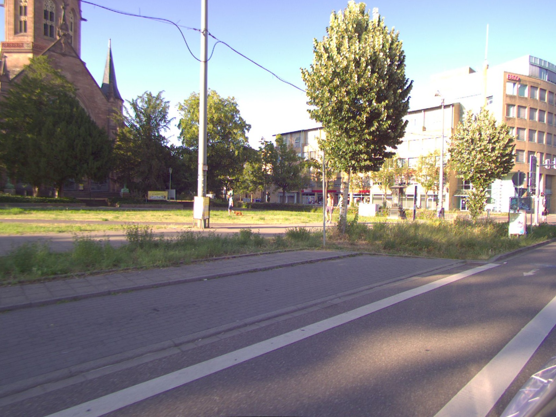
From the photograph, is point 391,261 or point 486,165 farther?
point 486,165

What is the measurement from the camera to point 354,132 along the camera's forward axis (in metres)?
11.2

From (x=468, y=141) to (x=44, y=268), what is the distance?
22.4 metres

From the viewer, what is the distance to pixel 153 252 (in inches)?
306

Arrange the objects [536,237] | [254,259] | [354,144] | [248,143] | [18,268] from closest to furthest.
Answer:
[18,268] → [254,259] → [354,144] → [536,237] → [248,143]

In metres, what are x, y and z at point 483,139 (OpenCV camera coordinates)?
(12.06, -3.88, 20.68)

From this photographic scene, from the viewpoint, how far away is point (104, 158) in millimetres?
36116

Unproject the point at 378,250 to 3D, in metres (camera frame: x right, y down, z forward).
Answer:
(3.04, 1.23, 10.63)

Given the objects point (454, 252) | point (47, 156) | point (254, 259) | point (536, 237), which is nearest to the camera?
point (254, 259)

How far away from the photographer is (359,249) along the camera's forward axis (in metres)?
10.5

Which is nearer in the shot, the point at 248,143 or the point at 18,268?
the point at 18,268

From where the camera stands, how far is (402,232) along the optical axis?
464 inches

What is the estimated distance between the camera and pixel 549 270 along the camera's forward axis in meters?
8.33

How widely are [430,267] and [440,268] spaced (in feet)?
0.78

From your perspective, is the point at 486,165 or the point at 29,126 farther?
the point at 29,126

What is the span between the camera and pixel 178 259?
24.6ft

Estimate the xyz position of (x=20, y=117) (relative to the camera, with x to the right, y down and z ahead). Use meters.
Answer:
(-24.44, -8.33, 31.78)

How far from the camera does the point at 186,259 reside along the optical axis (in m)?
7.36

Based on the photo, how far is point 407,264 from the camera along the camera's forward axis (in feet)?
28.3

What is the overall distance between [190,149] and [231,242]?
3986 cm

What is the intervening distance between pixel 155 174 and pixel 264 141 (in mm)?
19427

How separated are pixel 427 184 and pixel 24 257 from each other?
68.4m

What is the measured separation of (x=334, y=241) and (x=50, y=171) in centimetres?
3227
